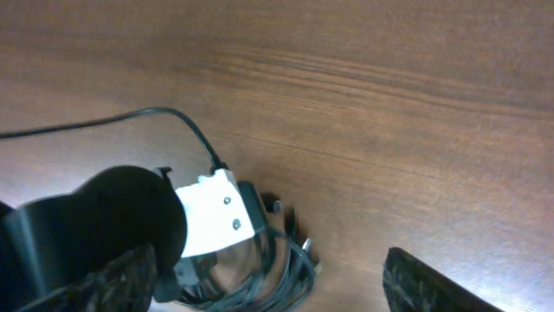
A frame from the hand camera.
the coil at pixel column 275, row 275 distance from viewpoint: 12.7 inches
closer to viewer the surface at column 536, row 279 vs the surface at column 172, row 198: The surface at column 172, row 198
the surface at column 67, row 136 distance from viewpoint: 16.2 inches
